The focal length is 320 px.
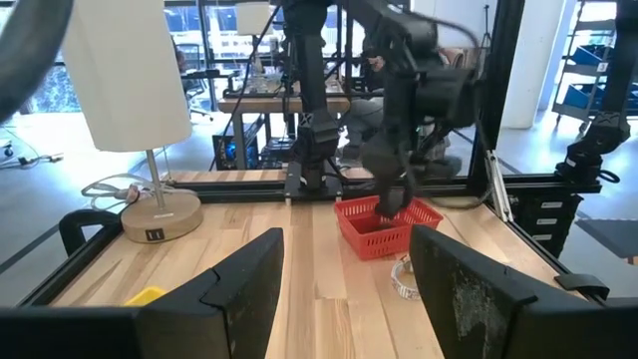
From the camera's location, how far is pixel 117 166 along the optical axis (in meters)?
3.305

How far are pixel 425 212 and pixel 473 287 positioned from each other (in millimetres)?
510

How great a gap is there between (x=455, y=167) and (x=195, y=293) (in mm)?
450

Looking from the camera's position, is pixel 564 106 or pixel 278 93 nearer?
pixel 278 93

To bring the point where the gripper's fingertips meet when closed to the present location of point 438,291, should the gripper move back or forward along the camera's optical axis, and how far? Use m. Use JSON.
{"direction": "back", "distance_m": 0.023}

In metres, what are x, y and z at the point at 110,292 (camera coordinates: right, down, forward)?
(-0.297, 0.155, 0.451)

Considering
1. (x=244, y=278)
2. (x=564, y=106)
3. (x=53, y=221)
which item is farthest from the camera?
(x=564, y=106)

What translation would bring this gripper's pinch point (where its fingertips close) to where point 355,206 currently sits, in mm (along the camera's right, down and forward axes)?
(52, 25, 477)

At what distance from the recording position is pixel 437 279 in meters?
0.087

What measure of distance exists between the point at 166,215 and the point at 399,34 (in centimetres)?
48.9

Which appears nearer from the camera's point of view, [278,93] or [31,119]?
[278,93]

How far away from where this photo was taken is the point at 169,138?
20.43 inches

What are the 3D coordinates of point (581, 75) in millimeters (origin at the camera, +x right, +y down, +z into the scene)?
(2977, -1226, 3646)

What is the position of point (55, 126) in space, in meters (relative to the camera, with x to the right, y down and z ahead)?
(-3.467, -0.738, 4.167)

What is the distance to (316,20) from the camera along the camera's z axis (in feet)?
1.901

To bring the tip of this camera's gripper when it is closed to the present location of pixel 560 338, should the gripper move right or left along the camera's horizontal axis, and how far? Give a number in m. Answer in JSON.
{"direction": "right", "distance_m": 0.026}

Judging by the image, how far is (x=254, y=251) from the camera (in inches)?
3.29

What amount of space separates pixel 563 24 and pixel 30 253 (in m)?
5.392

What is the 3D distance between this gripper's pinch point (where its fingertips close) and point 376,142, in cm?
35.9

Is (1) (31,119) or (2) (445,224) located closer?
(2) (445,224)

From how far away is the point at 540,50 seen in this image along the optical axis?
11.850ft

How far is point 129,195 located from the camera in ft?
2.024

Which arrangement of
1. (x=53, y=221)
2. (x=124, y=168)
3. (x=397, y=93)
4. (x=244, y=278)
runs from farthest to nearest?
(x=124, y=168), (x=53, y=221), (x=397, y=93), (x=244, y=278)

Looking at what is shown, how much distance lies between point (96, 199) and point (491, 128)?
768 millimetres

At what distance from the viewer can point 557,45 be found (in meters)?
3.776

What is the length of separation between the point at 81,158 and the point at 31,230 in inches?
64.51

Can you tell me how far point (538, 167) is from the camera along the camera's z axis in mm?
2926
